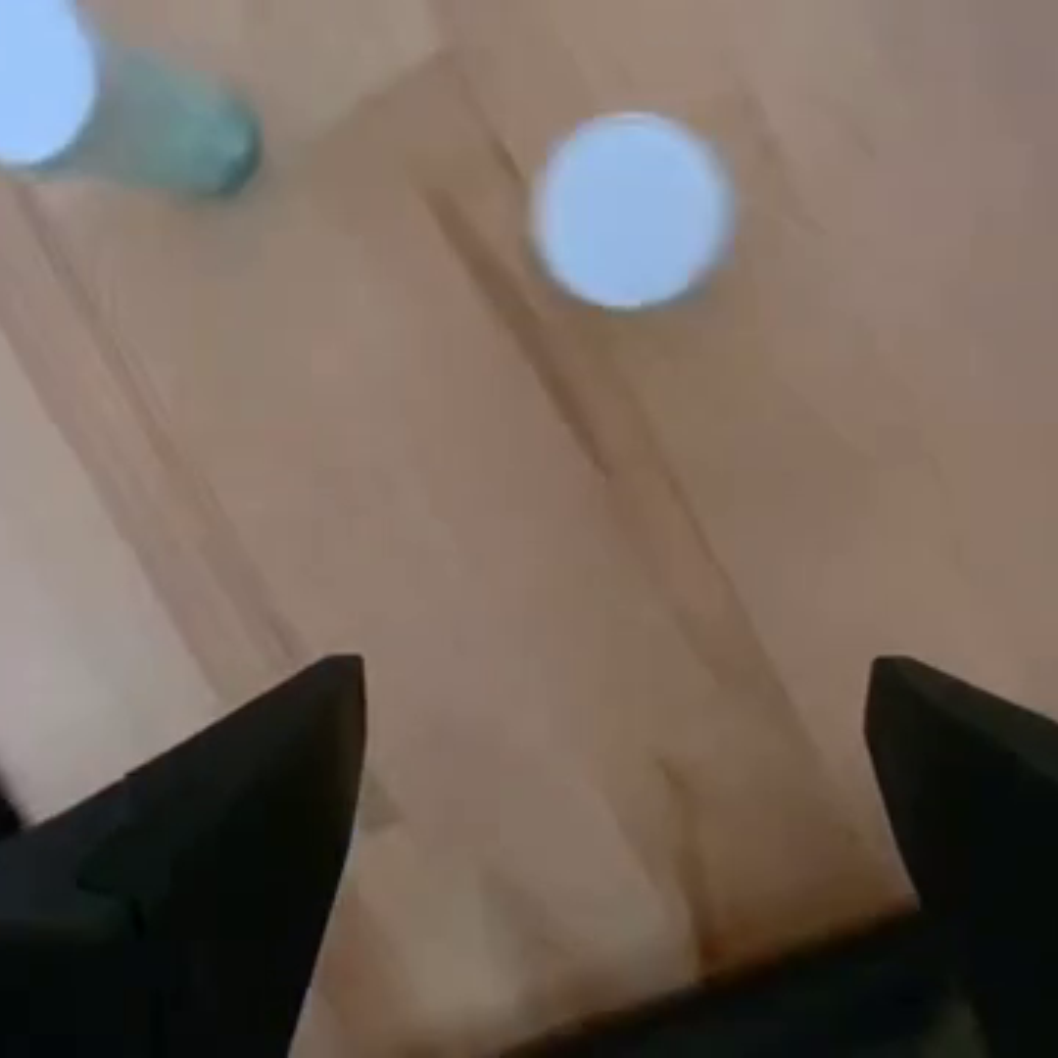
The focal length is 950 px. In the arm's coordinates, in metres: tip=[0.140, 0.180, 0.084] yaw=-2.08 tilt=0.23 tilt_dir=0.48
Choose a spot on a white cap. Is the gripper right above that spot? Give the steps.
White cap: at (636, 195)
Where the gripper would land: (679, 509)
Error right in the image ≈ -0.004 m
Error up in the image ≈ 0.057 m
Image right, in the arm's axes = (cos(yaw), sin(yaw)) = (cos(-2.08), sin(-2.08)) = (-0.487, -0.873)
Image up, in the arm's axes = (-sin(yaw), cos(yaw)) = (0.873, -0.487)
Move = error right · image right + error up · image up = -0.004 · (-0.487, -0.873) + 0.057 · (0.873, -0.487) = (0.052, -0.024) m
New position = tip + move = (0.140, 0.180) + (0.052, -0.024) = (0.192, 0.156) m
Length of the move = √(0.052² + (-0.024)²) = 0.057 m
Lined up (within 0.02 m)? 0.057 ≥ 0.02, so no
